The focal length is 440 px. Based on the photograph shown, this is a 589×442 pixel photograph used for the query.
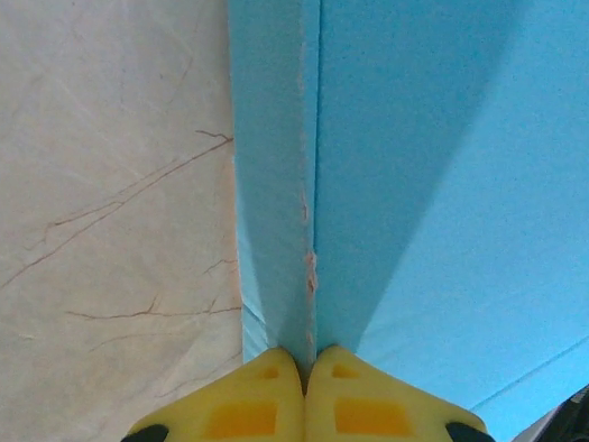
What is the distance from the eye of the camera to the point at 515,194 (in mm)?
109

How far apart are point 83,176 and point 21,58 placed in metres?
0.020

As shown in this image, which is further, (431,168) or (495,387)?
(495,387)

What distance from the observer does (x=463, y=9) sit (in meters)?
0.081

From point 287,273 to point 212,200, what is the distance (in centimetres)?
2.4

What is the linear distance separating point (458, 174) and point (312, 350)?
0.048m

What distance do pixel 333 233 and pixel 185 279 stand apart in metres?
0.037

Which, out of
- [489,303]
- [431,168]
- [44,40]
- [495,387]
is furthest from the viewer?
[495,387]

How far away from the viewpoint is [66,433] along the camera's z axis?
8.8 cm

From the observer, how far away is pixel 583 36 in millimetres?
105

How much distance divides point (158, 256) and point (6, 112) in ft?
0.122

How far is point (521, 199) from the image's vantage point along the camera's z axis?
0.366 ft

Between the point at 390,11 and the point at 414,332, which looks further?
the point at 414,332

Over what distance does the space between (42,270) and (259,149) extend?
4.4 centimetres

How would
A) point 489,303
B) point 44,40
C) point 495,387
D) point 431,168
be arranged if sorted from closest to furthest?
point 44,40
point 431,168
point 489,303
point 495,387

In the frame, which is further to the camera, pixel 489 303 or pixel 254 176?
pixel 489 303

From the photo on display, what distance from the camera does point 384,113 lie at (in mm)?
77

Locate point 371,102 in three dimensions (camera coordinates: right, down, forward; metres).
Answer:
(0.013, -0.020, 0.075)

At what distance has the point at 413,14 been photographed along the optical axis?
0.244 feet

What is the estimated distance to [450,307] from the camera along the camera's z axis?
0.111 meters

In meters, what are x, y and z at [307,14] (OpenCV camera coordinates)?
(0.002, -0.031, 0.065)

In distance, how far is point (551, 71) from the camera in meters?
0.102

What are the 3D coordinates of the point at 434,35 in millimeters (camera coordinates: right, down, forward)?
(25, -34, 79)
